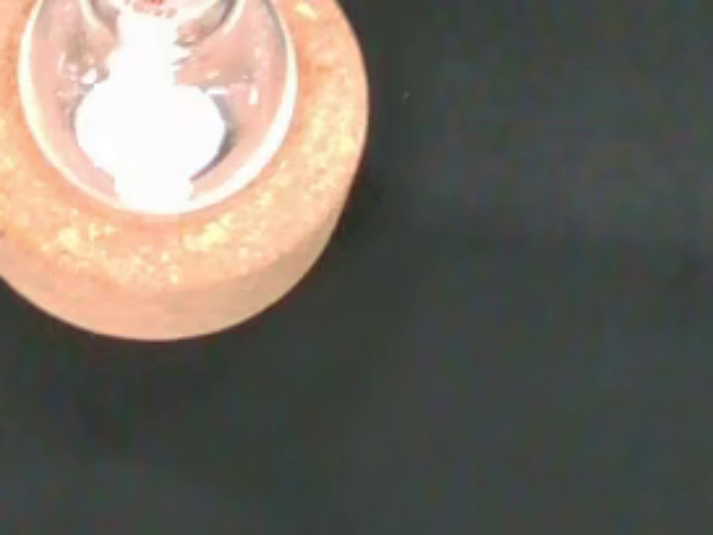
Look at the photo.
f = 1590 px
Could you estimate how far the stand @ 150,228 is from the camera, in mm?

About 281mm

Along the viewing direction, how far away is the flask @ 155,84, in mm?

About 275mm

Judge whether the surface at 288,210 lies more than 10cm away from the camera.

Yes

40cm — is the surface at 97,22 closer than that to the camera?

Yes

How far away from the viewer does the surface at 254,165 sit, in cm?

About 28.8cm

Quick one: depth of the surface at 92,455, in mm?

About 293mm

